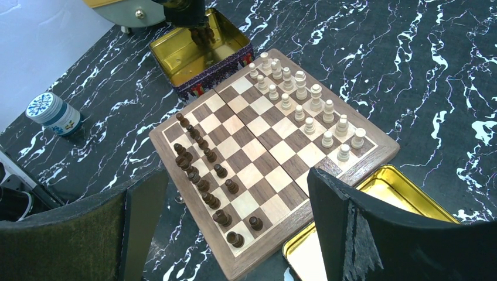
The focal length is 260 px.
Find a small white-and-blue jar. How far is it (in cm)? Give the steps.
Location: (48, 110)
Endpoints: (46, 127), (63, 101)
Size in the image = sqrt((63 - 46)^2 + (127 - 101)^2) = 31 px
Physical size: about 6.3 cm
Depth = focal length * physical size / size in the image = 260 * 6.3 / 31 = 52.8 cm
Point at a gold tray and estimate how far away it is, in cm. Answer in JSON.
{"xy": [387, 184], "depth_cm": 33.3}
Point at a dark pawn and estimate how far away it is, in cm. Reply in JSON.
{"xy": [221, 218], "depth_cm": 31.8}
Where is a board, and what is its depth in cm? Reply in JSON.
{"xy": [268, 153], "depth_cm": 37.8}
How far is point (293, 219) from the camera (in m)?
0.325
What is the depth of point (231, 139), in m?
0.406
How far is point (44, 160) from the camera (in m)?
0.518
